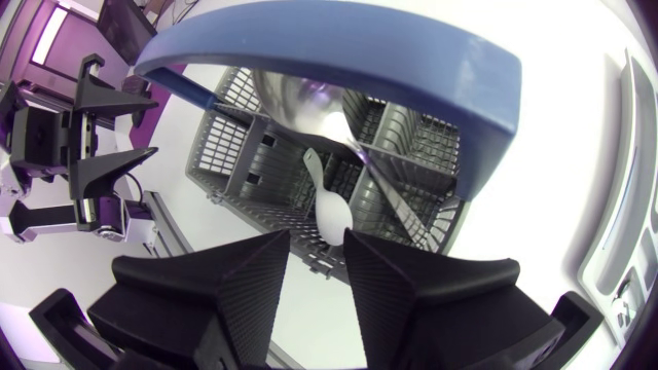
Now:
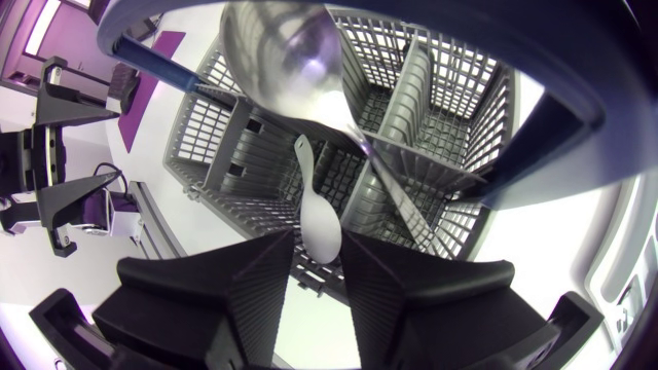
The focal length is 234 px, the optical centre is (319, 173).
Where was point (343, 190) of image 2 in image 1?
[347, 196]
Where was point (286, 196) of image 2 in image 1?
[296, 203]
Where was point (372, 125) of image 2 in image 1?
[371, 138]
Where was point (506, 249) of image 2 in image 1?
[496, 245]
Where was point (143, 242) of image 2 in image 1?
[157, 248]
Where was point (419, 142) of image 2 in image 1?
[414, 152]
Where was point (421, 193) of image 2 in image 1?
[417, 197]
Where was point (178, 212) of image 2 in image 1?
[192, 220]
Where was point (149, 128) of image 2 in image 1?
[162, 142]
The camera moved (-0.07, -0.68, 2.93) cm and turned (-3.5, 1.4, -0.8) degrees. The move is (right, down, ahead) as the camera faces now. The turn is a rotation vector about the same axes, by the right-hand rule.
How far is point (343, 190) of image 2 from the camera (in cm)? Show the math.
In image 1: (347, 196)
Lens distortion: small
With the camera's turn undone = (347, 196) rotated by (3.5, -1.4, 0.8) degrees = (341, 182)
Disparity in y = 182 - 190 = -8 px, too small to triangulate
Depth ≈ 23.4 cm
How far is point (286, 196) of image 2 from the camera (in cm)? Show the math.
In image 1: (296, 203)
Lens distortion: small
With the camera's turn undone = (296, 203) rotated by (3.5, -1.4, 0.8) degrees = (290, 188)
Disparity in y = 188 - 196 = -8 px, too small to triangulate
Depth ≈ 25.8 cm
